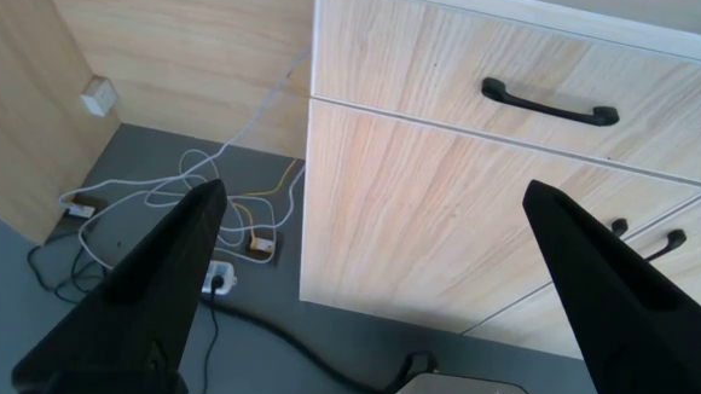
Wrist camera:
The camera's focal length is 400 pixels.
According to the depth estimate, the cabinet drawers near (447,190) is 51 centimetres from the camera.
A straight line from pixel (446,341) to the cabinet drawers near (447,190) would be 66 centimetres long.
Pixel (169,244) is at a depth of 10 centimetres.
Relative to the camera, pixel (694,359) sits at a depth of 7 centimetres.
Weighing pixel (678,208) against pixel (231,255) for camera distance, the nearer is pixel (678,208).
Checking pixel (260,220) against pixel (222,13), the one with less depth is pixel (222,13).
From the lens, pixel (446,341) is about 104 centimetres away.
